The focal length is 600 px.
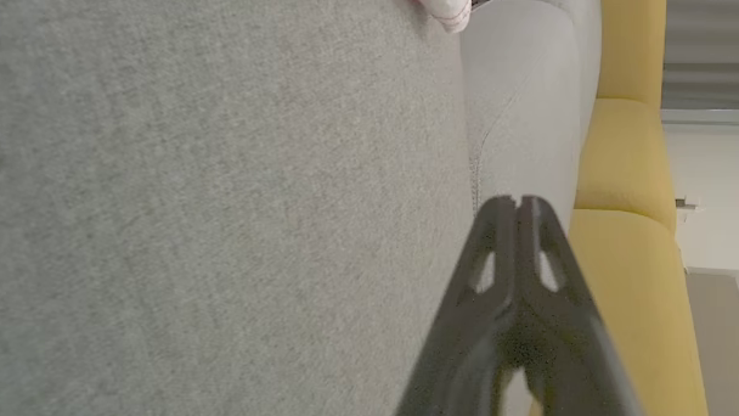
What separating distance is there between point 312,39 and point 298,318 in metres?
0.092

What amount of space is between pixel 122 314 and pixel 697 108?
12.986 ft

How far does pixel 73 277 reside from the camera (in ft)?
0.452

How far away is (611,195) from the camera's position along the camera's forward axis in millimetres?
1748

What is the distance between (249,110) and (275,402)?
0.091 m

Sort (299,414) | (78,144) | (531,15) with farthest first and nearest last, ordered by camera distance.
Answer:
(531,15) → (299,414) → (78,144)

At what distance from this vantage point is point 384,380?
27.0cm

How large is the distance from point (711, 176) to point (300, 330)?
2805 millimetres

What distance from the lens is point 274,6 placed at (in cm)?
18.5

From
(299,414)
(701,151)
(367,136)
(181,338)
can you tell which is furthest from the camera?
(701,151)

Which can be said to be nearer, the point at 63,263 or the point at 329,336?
the point at 63,263

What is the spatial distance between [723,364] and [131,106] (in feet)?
5.624

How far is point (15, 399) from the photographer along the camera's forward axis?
0.428 ft

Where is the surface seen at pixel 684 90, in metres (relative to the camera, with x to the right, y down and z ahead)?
(1.980, -0.741, 3.411)

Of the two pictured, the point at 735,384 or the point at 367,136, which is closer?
the point at 367,136

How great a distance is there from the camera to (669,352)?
1118 mm

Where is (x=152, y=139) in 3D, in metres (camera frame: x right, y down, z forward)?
(-0.049, -0.016, 0.151)

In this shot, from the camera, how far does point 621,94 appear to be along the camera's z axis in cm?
268.1

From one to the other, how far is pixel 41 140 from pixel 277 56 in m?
0.076

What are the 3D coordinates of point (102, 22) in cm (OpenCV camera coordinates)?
(-5.5, -3.9, 13.7)

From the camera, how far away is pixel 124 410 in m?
0.152

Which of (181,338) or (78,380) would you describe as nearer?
(78,380)

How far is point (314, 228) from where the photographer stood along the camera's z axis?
212 mm
